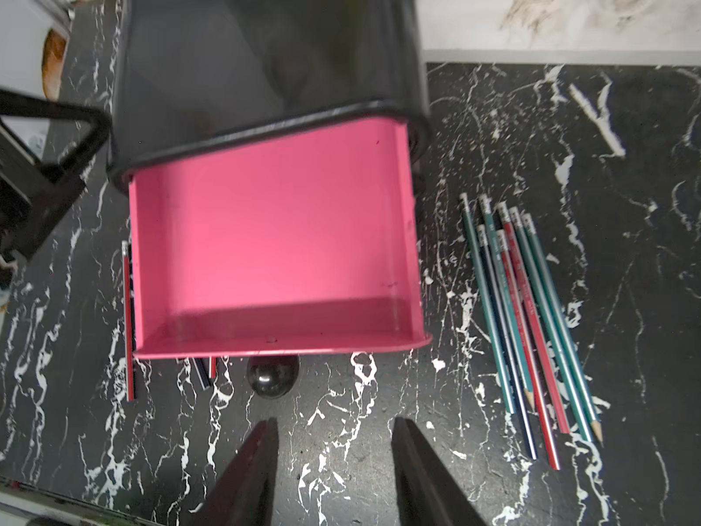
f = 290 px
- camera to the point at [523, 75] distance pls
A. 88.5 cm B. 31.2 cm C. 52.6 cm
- B
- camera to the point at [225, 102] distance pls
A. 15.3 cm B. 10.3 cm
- A
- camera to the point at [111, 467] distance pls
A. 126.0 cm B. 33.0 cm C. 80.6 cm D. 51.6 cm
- B
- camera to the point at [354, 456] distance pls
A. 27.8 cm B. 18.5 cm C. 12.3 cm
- A
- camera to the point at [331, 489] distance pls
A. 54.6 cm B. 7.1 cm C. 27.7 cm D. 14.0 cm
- C
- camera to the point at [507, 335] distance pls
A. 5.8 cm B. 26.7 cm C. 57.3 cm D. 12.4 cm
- B
